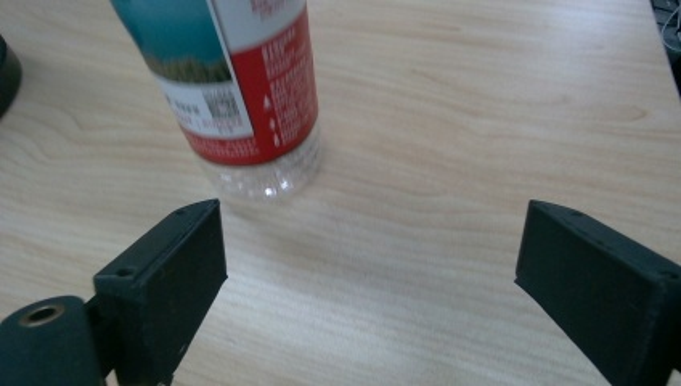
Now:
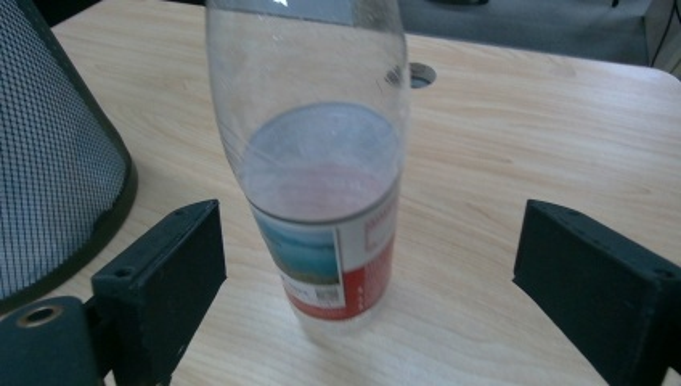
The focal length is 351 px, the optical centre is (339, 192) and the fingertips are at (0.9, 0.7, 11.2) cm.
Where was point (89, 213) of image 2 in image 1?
out of view
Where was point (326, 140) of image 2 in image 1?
out of view
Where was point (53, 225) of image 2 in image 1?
out of view
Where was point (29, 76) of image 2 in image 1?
out of view
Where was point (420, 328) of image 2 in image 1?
[359, 189]
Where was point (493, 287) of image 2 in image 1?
[442, 144]
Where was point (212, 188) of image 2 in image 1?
[115, 76]
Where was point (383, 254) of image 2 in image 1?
[288, 41]
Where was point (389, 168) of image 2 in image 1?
out of view
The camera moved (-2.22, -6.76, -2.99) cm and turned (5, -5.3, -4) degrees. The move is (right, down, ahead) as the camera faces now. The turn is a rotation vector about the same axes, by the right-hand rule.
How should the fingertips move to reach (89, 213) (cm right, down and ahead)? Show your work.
Same point in image 1: out of view, so can't triangulate
Estimated depth ≈ 25.6 cm
Right of the camera ≈ -18.5 cm
Down from the camera ≈ 1.5 cm
From the fingertips = (right, down, depth) − fingertips = (-18.5, 1.5, 25.6) − (0.9, 0.7, 11.2) = (-19.4, 0.8, 14.4) cm
Between the fingers? no
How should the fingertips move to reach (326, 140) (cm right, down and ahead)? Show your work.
Same point in image 1: out of view, so can't triangulate
Estimated depth ≈ 10.6 cm
Right of the camera = (x − centre x) × depth / focal length = (326 − 339) × 10.6 / 351 = -0.4 cm
Down from the camera = (y − centre y) × depth / focal length = (140 − 192) × 10.6 / 351 = -1.6 cm
From the fingertips = (right, down, depth) − fingertips = (-0.4, -1.6, 10.6) − (0.9, 0.7, 11.2) = (-1.3, -2.3, -0.6) cm
Between the fingers? no
